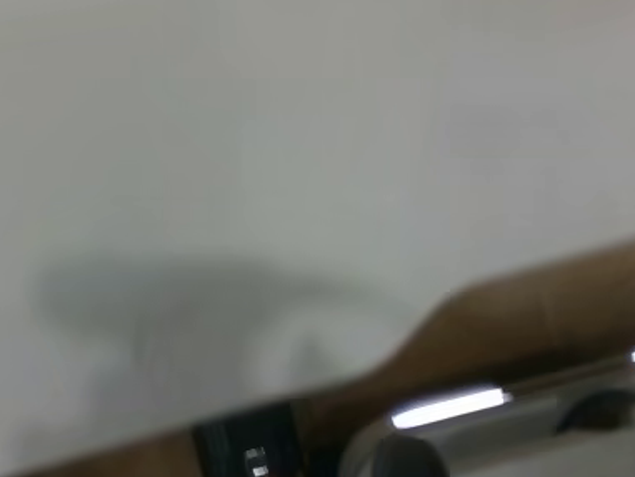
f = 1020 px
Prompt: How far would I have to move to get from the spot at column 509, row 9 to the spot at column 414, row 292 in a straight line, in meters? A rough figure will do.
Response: ~0.13 meters

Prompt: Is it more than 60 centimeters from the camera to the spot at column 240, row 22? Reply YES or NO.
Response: NO

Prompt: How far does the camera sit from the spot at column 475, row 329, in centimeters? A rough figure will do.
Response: ~136 centimeters

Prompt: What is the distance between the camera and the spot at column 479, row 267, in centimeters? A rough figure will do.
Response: ~45 centimeters

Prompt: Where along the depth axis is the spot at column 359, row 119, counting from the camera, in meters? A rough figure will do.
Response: ~0.44 meters

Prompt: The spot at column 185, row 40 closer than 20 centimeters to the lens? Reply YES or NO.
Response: NO

